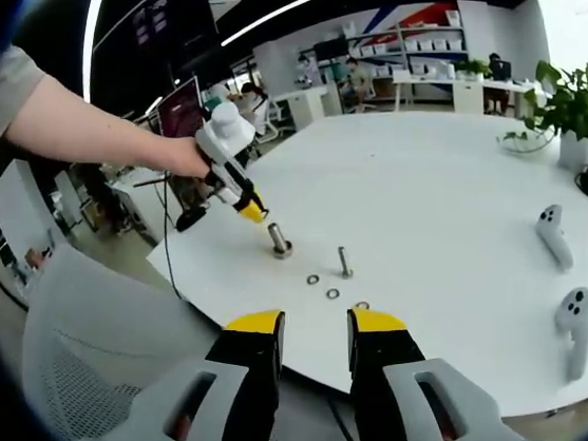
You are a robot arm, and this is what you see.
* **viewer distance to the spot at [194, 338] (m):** 0.310
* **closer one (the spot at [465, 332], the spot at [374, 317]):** spot at [374, 317]
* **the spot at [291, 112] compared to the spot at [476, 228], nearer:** spot at [476, 228]
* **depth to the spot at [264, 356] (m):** 0.071
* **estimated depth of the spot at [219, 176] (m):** 0.318
